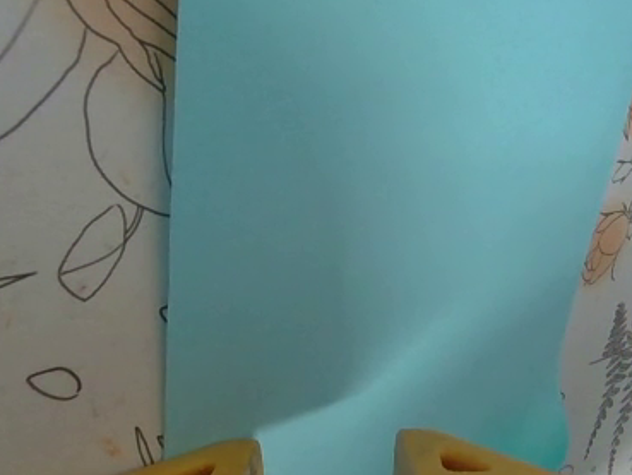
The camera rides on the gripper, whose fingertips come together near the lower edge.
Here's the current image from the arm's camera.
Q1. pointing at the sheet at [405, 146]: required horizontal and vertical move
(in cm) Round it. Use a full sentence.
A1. For the TCP to aim directly at the sheet at [405, 146], the required in-plane correction is 1 cm right and 4 cm up.

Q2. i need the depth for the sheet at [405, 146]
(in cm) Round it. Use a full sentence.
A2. Along the camera's viewing axis, the sheet at [405, 146] is 9 cm out.

